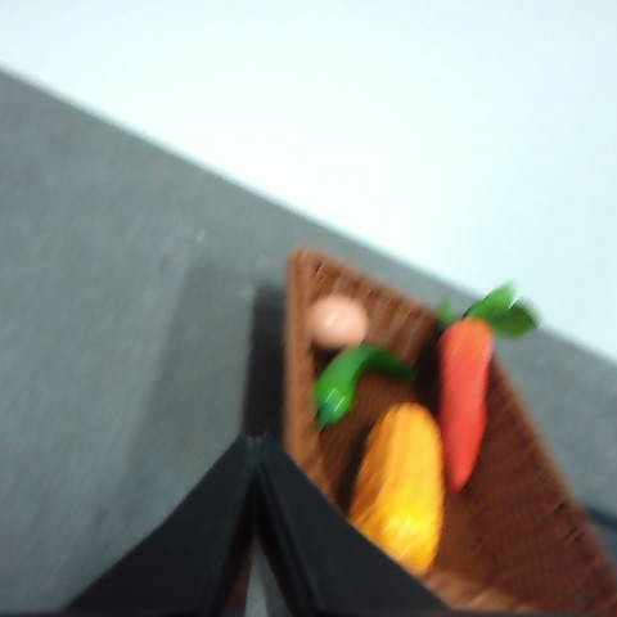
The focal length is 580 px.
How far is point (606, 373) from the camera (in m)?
0.848
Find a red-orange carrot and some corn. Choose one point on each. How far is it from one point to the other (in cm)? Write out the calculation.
Red-orange carrot: at (464, 384), depth ≈ 44.5 cm
Corn: at (400, 486), depth ≈ 29.8 cm
Offset across the image ≈ 9.1 cm
Depth offset = 44.5 - 29.8 = 14.7 cm
Straight-line distance = √(offset across the image² + depth offset²) = √(9.1² + 14.7²) = 17.3 cm
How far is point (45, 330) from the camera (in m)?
0.361
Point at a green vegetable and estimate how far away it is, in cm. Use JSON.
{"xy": [348, 373], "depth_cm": 40.3}
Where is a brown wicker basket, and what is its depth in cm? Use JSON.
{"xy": [297, 336], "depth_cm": 35.9}
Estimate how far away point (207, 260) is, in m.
0.548
